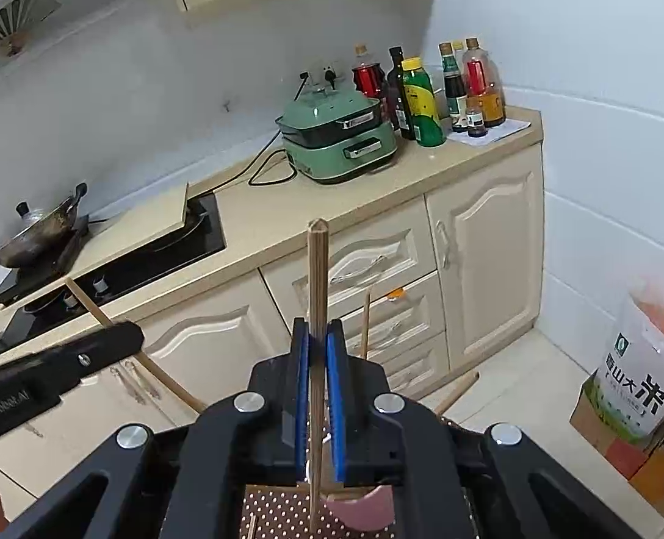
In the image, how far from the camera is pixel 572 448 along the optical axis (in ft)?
2.849

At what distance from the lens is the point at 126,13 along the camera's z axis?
828 mm

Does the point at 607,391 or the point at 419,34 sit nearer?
the point at 607,391

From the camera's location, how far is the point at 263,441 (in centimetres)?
7.4

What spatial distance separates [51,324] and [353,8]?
1312 millimetres

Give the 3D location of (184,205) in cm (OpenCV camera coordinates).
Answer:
(-36.3, -15.3, 86.5)

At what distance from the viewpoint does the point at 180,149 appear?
1.098 metres

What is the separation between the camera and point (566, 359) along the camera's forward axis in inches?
44.51

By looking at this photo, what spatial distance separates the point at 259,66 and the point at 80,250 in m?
0.779

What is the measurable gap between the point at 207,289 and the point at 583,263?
989 mm

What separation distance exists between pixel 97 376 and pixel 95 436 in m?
0.253

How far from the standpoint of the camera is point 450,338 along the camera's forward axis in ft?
3.557

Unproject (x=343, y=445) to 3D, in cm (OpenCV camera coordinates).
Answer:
(0.3, 3.7, 7.3)

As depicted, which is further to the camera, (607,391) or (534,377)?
(534,377)

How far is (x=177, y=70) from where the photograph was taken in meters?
0.977

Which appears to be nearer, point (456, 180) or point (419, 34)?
point (456, 180)

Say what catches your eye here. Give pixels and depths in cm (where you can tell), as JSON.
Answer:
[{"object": "pink cup", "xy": [365, 507], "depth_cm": 28.3}, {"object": "black hob", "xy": [121, 272], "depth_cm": 82.4}, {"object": "wok", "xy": [38, 236], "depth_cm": 73.8}, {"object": "rice bag", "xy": [645, 370]}]

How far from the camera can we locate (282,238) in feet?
2.457
